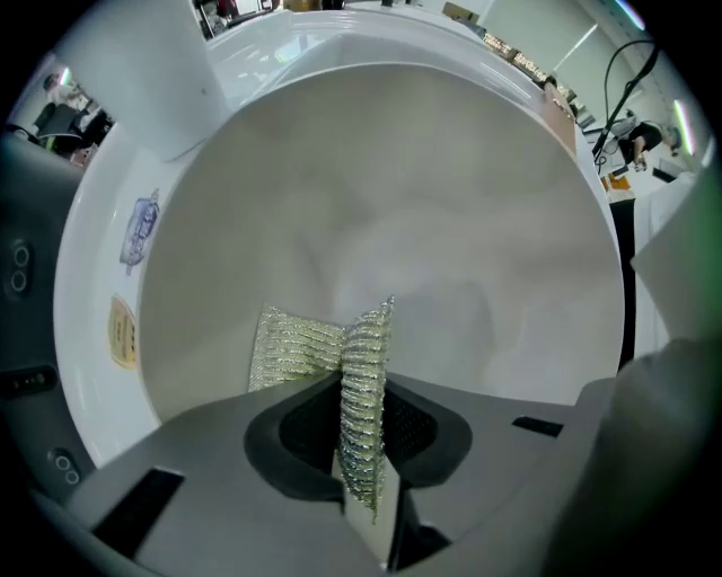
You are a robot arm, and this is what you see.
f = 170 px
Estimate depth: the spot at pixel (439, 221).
approx. 12.2 cm
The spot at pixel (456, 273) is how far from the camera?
approx. 12.0 cm
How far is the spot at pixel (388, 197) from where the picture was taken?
approx. 11.9 cm
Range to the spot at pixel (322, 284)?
approx. 12.3 cm
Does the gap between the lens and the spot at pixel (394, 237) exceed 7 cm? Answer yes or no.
yes
